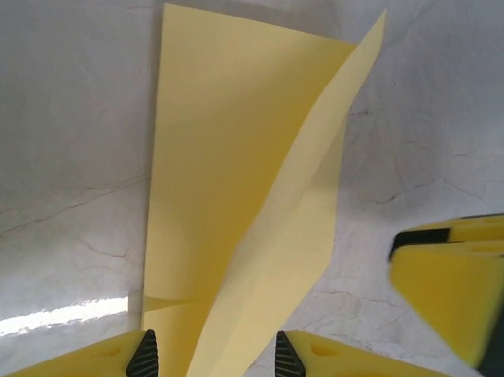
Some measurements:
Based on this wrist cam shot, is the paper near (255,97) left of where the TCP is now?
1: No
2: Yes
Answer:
1
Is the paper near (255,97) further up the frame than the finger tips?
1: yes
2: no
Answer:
1
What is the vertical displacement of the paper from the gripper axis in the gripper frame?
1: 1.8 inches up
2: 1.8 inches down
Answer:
1
